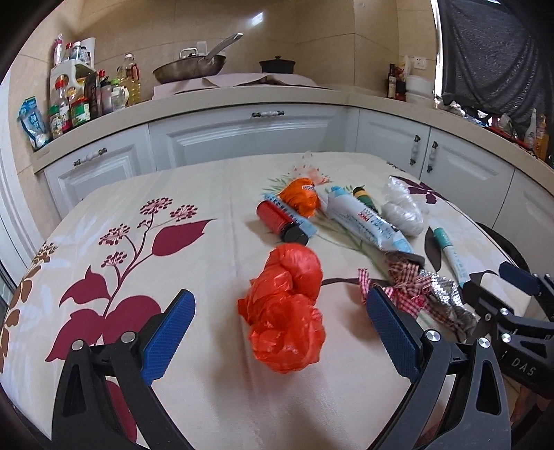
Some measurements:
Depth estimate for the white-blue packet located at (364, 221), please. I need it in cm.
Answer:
21.0
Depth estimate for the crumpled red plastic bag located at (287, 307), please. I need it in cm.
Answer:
11.1
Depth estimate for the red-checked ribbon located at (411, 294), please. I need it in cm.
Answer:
13.3
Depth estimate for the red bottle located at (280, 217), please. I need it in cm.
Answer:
21.9
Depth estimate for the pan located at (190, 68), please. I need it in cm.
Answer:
56.6
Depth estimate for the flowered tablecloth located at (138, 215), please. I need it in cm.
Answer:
27.1
